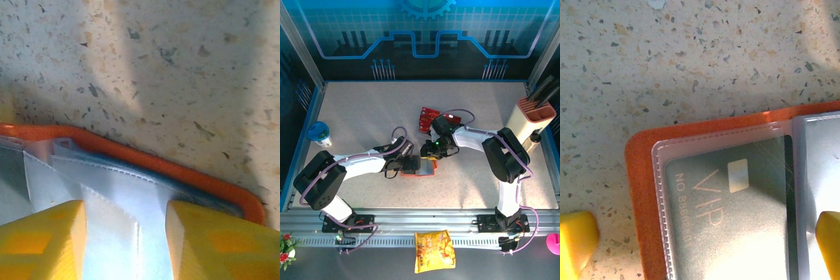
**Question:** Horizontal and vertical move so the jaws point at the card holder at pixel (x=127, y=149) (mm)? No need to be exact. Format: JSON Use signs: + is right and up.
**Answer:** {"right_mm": 1, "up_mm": 16}

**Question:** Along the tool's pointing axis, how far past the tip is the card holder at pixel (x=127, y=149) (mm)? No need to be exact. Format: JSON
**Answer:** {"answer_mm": 14}

